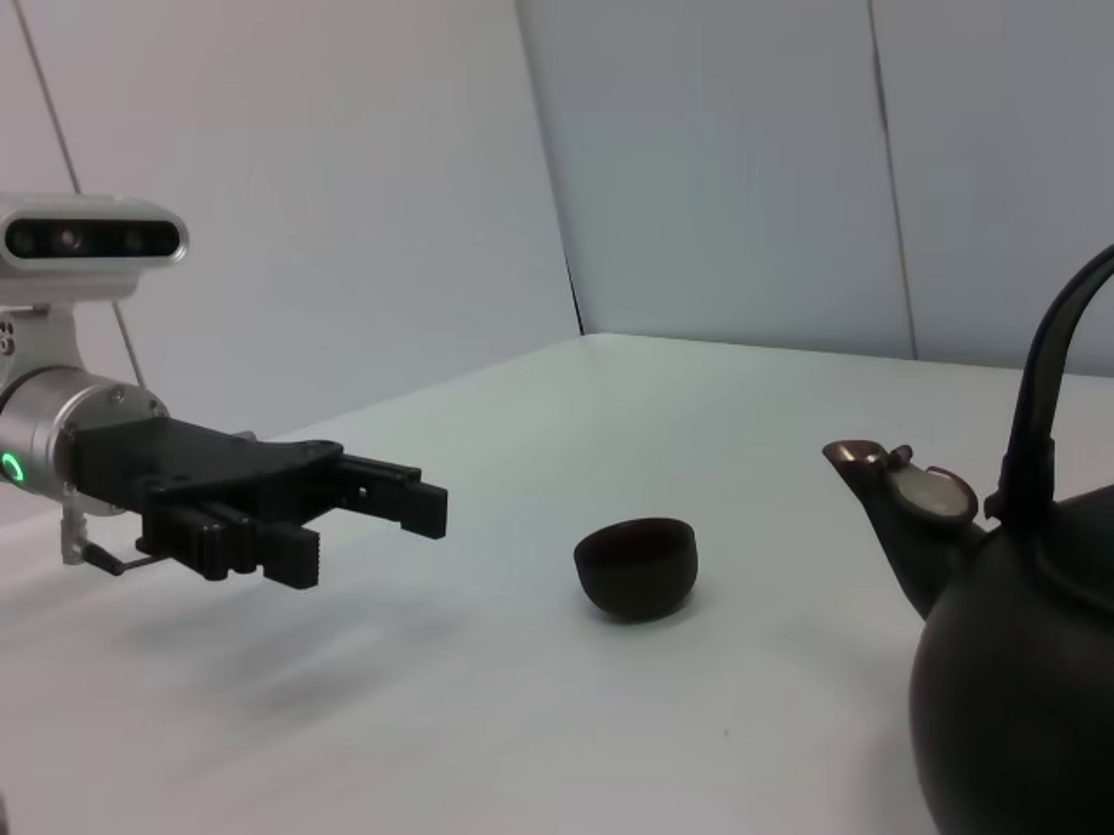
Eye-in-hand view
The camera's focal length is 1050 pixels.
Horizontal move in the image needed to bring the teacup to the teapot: right.
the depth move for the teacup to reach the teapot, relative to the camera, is closer
